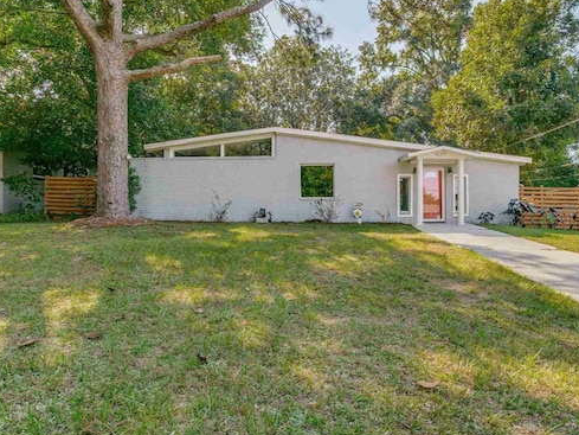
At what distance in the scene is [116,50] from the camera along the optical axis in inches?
373

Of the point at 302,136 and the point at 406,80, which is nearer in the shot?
the point at 302,136

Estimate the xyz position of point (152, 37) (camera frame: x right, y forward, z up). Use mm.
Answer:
(-3622, 10098, 4796)

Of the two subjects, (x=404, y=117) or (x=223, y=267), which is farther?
(x=404, y=117)

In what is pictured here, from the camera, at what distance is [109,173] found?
9382mm

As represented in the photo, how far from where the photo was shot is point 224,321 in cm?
286

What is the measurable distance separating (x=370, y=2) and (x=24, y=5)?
33.8 ft

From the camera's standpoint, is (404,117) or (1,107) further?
(404,117)

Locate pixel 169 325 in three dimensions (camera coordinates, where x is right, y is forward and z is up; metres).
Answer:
(-0.88, 2.79, -0.80)

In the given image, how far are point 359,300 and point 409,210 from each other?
9211 mm

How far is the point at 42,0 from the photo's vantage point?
11.8 metres

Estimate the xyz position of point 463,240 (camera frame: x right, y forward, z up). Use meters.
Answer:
(3.66, 7.40, -0.47)

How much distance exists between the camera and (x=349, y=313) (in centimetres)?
305

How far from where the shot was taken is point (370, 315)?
118 inches

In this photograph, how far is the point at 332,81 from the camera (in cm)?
2378

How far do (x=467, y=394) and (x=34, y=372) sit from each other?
7.62 ft

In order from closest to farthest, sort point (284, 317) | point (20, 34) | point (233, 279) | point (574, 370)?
point (574, 370)
point (284, 317)
point (233, 279)
point (20, 34)

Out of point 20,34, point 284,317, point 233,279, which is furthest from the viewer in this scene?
point 20,34

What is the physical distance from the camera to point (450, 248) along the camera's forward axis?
6.21m

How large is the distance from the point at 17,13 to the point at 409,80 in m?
20.3

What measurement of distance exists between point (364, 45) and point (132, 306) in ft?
81.6

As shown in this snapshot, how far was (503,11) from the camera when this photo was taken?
18.1 meters

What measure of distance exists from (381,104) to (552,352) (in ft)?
78.8
